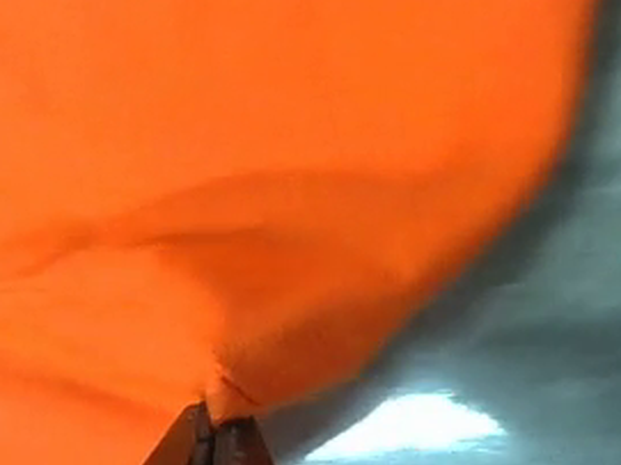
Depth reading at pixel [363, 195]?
0.165 m

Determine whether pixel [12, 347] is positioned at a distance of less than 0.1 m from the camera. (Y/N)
N

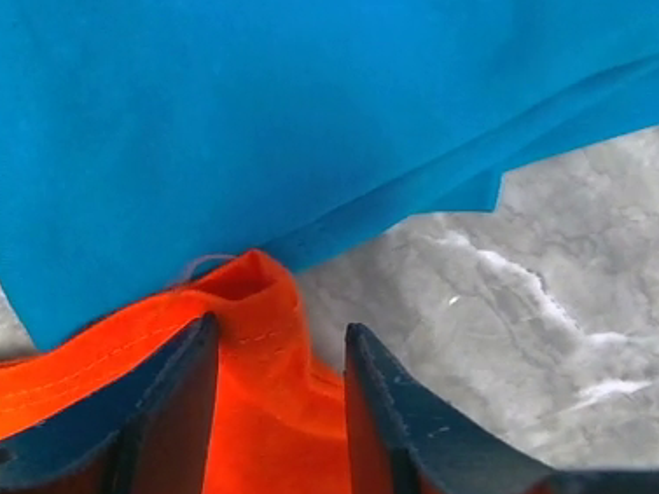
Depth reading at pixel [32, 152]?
0.132 m

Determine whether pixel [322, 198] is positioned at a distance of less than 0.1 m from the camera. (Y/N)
N

